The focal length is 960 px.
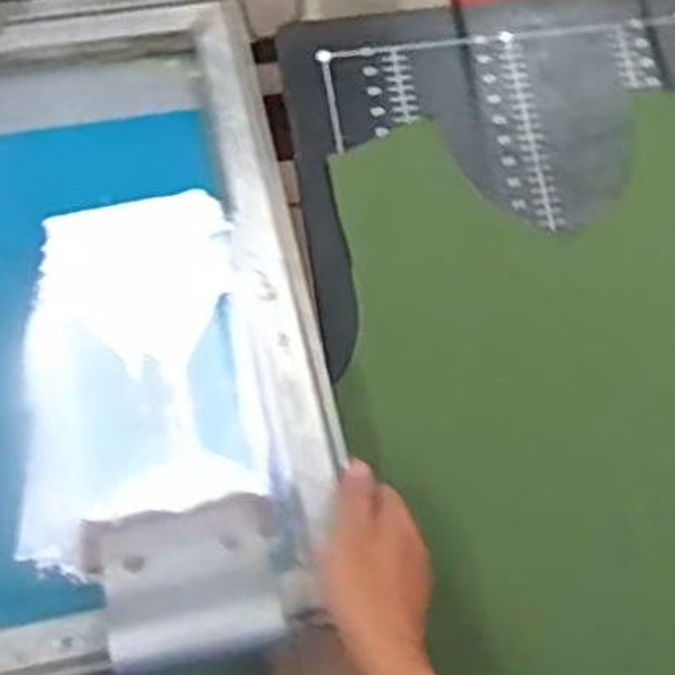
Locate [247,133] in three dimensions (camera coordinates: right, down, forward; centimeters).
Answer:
(-6.9, -15.5, 73.6)

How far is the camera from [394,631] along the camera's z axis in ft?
1.771

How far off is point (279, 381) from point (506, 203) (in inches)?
10.21

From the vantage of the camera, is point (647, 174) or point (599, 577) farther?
point (647, 174)

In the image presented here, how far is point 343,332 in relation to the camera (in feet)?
2.411

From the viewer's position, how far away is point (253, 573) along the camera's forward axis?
1.891 ft

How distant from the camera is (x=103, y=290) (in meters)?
0.696

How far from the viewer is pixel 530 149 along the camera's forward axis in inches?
31.57

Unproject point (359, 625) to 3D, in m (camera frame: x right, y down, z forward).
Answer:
(0.013, 0.164, 0.546)

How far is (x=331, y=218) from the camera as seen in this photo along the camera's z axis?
764mm

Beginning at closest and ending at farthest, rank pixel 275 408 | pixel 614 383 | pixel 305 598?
1. pixel 305 598
2. pixel 275 408
3. pixel 614 383

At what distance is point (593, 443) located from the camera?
27.91 inches

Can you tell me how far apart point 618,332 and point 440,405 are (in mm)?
148

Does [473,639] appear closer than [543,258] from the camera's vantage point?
Yes

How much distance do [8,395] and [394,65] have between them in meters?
0.422

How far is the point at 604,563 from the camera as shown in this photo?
0.685 m

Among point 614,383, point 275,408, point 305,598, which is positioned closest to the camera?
point 305,598

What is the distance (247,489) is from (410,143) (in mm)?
330

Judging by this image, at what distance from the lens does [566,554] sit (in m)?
0.688

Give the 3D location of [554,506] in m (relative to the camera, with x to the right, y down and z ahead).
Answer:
(0.156, 0.122, 0.696)

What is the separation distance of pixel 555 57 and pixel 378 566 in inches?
19.20

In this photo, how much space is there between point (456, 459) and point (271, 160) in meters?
0.263
